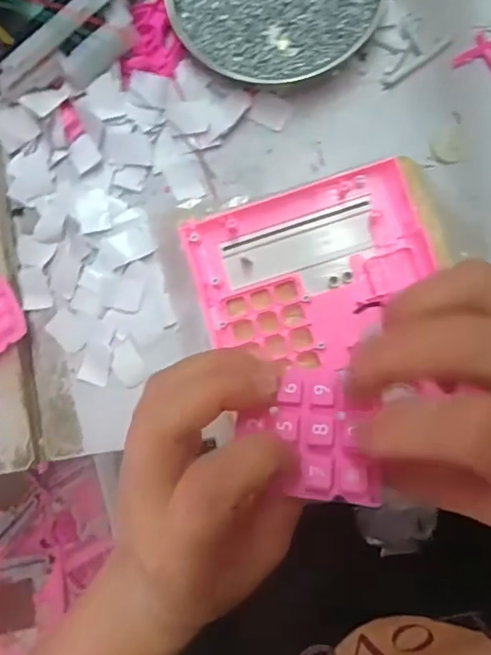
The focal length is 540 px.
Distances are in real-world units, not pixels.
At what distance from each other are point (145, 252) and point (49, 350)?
9.7cm

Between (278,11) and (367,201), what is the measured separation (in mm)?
145

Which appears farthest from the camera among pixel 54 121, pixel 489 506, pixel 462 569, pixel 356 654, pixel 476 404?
pixel 462 569

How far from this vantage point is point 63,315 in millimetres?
365

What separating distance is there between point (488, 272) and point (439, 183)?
177 mm

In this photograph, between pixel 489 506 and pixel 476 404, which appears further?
pixel 489 506

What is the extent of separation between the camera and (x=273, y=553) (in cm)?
23.1

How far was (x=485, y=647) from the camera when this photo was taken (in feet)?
0.777

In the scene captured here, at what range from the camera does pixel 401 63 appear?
13.10 inches

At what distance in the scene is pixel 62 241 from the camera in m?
0.365

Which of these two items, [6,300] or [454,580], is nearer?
[6,300]

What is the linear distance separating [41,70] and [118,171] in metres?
0.078

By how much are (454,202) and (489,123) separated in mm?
57

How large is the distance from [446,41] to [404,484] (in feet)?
0.903

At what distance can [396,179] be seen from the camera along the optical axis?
299mm

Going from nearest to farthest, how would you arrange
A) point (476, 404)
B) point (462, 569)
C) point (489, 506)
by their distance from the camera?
1. point (476, 404)
2. point (489, 506)
3. point (462, 569)

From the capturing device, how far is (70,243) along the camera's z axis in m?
0.362

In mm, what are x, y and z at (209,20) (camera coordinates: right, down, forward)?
(-24, -202, 336)

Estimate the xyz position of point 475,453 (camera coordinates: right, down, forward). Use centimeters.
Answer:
(6.5, 3.5, 15.7)

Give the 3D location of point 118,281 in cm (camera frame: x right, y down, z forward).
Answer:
(-8.5, -3.2, 35.8)

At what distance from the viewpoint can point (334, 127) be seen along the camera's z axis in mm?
341

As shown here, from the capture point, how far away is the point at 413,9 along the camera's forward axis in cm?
33.2

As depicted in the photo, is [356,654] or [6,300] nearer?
[356,654]
